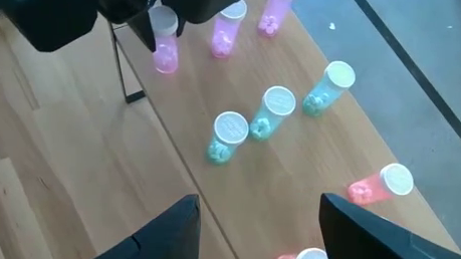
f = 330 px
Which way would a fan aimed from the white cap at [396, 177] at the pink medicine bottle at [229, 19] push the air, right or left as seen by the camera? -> Left.
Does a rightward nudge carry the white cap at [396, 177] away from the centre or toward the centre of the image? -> Away from the centre.
